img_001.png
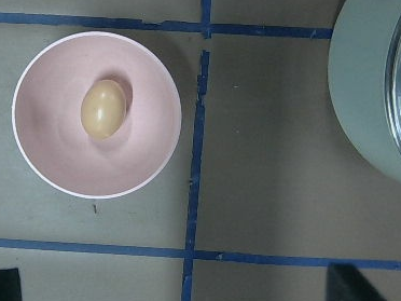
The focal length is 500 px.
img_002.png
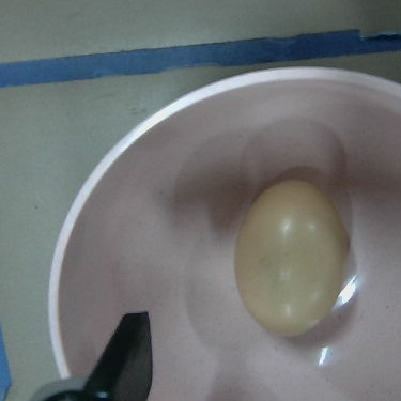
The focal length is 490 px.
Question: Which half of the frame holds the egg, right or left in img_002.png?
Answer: Right.

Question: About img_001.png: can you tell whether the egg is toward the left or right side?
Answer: Left.

